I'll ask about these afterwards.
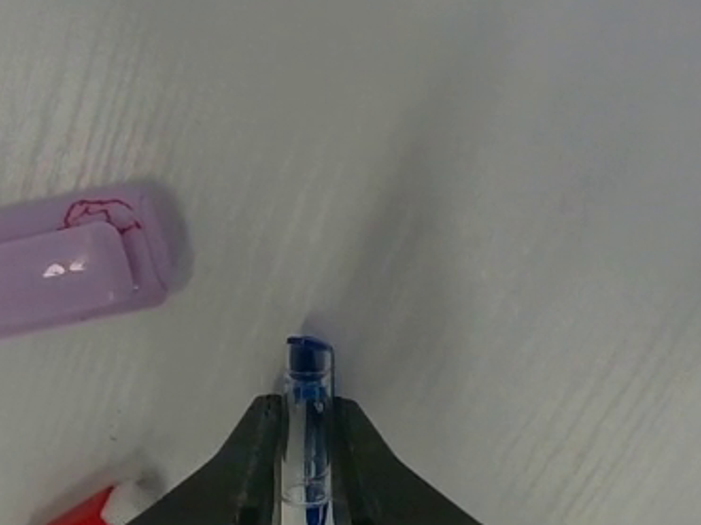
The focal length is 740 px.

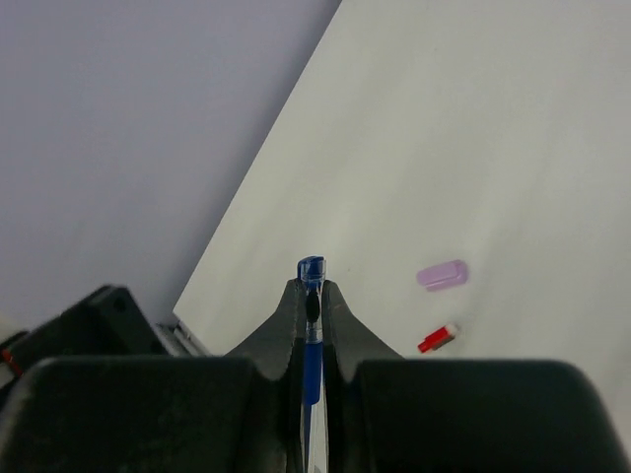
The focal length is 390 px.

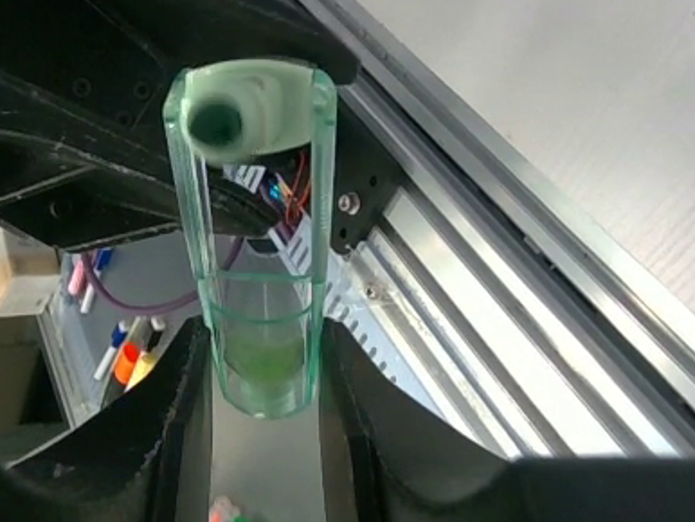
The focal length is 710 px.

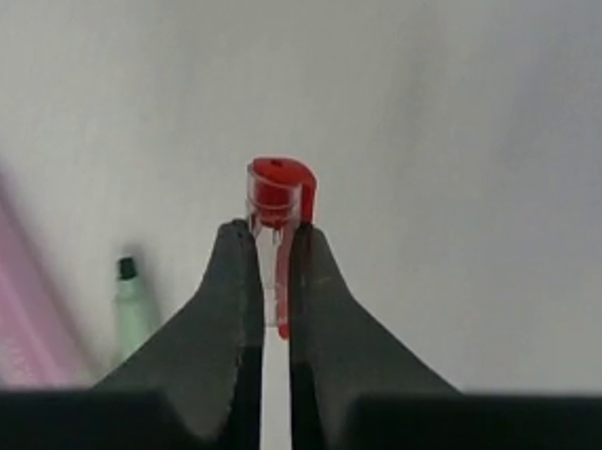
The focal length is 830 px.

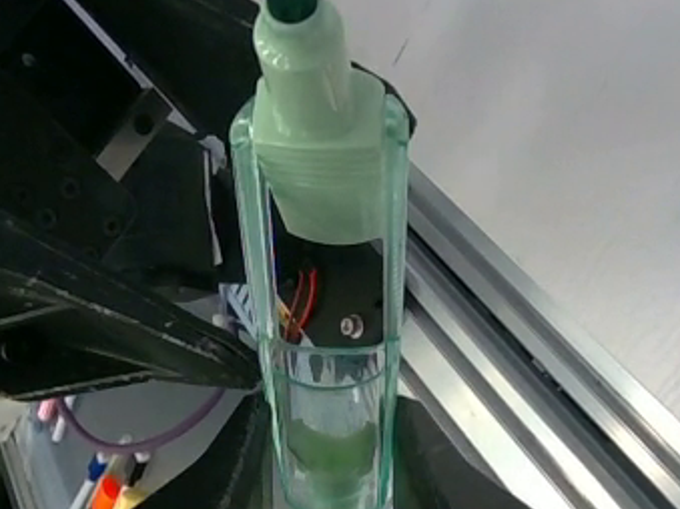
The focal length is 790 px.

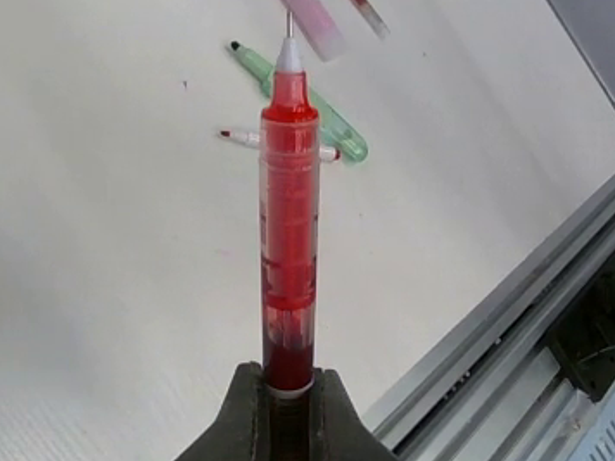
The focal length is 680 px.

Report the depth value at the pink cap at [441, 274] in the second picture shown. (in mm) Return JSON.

{"value_mm": 376}

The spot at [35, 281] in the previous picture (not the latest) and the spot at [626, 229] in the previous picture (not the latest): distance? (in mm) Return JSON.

{"value_mm": 255}

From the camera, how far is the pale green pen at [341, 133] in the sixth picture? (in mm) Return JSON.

{"value_mm": 472}

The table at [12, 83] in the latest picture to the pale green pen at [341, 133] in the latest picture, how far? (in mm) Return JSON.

{"value_mm": 210}

